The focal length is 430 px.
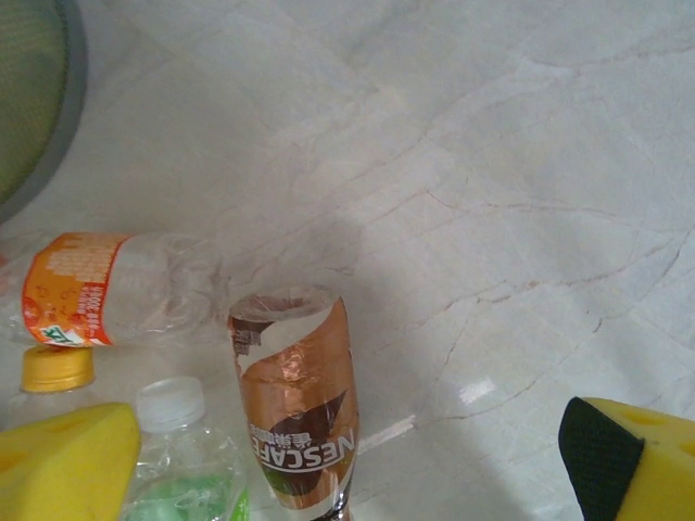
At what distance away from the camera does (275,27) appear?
9.39 inches

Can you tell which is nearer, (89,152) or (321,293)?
(321,293)

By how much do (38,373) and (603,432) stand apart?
0.232 metres

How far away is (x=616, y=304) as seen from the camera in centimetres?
25.2

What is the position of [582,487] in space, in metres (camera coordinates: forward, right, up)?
(0.086, 0.049, -0.046)

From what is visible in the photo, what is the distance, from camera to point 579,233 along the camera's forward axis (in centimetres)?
24.9

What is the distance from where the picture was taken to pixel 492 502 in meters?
0.256

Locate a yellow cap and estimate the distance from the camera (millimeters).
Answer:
(57,369), 205 millimeters

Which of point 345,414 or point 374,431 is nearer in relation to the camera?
point 345,414

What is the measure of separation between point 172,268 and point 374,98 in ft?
0.472

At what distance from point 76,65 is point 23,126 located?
0.161 feet

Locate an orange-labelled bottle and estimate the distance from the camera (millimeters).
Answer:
[71,287], 189 millimeters

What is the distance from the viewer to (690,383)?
0.256 m

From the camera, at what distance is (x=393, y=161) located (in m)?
0.244

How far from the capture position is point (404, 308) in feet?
0.817

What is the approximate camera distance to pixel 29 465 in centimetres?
6.5

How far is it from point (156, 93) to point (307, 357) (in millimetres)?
171

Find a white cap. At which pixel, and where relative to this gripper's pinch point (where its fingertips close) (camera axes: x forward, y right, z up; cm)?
[171, 404], offset (11.6, -8.6, -3.5)

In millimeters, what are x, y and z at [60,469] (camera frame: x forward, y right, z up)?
(69, -46, -34)

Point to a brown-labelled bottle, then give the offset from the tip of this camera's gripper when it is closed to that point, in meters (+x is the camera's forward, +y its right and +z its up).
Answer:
(295, 402), offset (0.096, -0.022, -0.027)

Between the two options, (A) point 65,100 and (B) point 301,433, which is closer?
(B) point 301,433
